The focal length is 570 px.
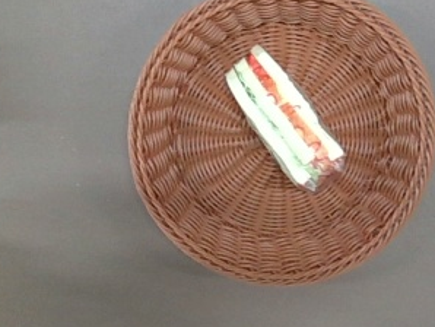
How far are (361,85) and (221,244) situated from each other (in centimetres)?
21.4

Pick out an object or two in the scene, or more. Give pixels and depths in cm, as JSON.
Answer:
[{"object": "basket", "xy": [192, 167], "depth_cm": 59.2}]

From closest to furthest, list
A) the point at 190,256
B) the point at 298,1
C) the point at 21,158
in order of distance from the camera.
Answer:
the point at 298,1 → the point at 190,256 → the point at 21,158

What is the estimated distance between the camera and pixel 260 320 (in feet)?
2.061

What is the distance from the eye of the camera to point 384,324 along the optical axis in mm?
621

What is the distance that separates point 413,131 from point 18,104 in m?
0.403

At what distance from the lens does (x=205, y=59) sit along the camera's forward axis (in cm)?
56.9

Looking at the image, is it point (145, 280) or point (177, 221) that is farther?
point (145, 280)

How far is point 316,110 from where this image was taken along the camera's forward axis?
575 mm

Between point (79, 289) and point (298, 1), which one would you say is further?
point (79, 289)

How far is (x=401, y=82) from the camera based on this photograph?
53.5 cm

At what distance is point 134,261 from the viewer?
625 millimetres

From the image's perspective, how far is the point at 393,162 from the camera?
560 millimetres

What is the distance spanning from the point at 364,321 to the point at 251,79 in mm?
301

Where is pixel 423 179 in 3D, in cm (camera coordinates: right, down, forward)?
(19.8, 1.5, 53.6)

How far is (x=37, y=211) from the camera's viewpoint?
621 mm

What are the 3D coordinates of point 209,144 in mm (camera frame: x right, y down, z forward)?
(-8, -18, 588)

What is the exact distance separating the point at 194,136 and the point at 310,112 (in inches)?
5.21
